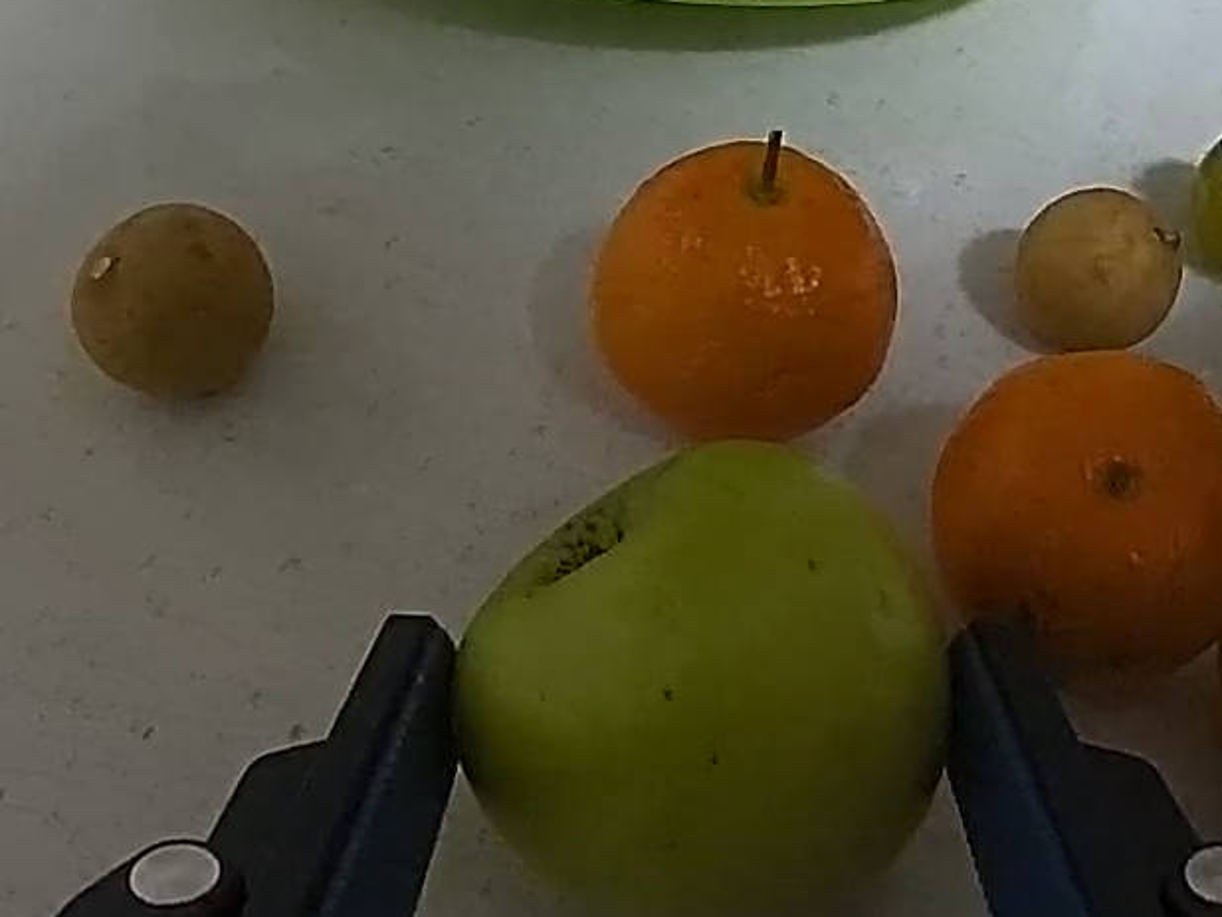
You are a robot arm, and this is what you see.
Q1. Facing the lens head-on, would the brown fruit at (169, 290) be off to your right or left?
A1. right

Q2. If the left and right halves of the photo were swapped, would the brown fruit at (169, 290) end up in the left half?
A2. no

